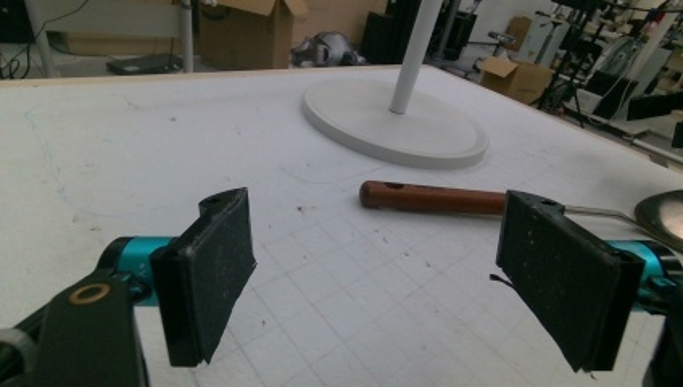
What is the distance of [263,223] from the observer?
8.44 inches

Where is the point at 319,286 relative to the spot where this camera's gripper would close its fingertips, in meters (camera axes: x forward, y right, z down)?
(0.070, -0.021, 0.041)

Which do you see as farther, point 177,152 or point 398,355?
point 177,152

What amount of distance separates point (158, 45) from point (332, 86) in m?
2.10

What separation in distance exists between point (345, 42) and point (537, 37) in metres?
2.15

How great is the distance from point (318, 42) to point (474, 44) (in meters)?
2.27

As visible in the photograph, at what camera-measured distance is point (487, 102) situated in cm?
54.5

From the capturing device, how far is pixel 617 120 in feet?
9.65

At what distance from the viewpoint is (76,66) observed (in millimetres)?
1891

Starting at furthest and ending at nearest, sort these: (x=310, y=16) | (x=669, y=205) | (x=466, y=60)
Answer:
(x=466, y=60), (x=310, y=16), (x=669, y=205)

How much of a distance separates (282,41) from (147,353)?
7.681 ft

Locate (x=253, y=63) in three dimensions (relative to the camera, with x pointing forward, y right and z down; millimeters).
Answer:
(2226, -561, -828)

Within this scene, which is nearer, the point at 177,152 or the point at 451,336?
the point at 451,336

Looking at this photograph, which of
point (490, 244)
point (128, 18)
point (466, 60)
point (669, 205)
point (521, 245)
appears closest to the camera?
point (521, 245)

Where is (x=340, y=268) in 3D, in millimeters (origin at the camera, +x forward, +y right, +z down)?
(197, -1, 42)

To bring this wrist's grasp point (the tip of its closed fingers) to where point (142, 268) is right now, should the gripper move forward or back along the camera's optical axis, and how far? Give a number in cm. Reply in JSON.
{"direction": "back", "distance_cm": 4.0}

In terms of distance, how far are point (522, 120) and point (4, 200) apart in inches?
22.01

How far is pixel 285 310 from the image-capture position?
6.58 inches

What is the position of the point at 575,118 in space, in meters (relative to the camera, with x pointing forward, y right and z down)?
(2.956, 1.995, -0.639)

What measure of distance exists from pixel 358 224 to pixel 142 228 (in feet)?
0.42

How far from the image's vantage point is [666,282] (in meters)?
0.07

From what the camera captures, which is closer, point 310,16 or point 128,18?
point 128,18

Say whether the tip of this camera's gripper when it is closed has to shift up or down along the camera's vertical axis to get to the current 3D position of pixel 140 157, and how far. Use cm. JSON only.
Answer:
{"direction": "up", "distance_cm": 3.3}

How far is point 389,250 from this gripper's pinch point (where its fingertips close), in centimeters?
10.8

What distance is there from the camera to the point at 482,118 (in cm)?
47.3

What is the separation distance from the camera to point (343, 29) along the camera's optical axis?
10.263ft

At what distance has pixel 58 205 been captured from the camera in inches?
7.63
